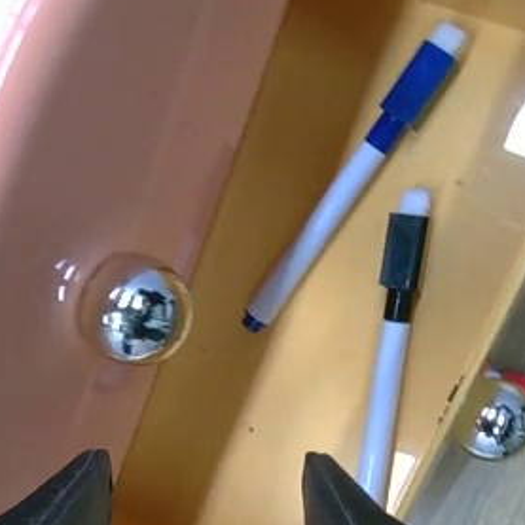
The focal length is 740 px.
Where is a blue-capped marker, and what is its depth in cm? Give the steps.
Location: (404, 108)
Edge pixels: (255, 331), (458, 27)
Apparent span = √((458 − 255)² + (331 − 27)²) = 366 px
True span ≈ 11.1 cm
Depth = focal length × true span ÷ apparent span = 740 × 11.1 ÷ 366 = 22.4 cm
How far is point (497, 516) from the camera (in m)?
0.336
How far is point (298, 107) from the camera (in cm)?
24.5
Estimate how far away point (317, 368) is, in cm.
25.3
